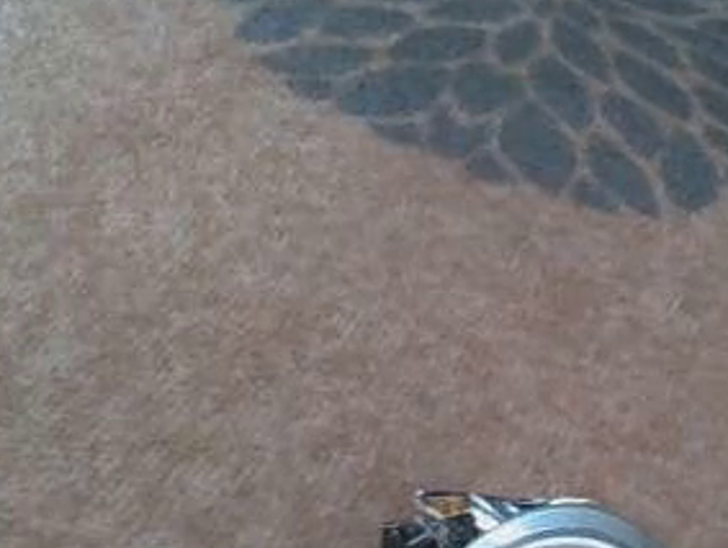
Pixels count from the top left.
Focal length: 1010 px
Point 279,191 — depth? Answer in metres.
0.374 metres
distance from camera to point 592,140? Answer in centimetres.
43.5 centimetres
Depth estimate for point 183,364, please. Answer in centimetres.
30.5 centimetres
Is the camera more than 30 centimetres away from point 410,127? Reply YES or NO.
YES
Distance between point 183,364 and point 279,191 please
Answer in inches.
3.6 inches
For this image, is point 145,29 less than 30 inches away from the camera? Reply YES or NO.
YES
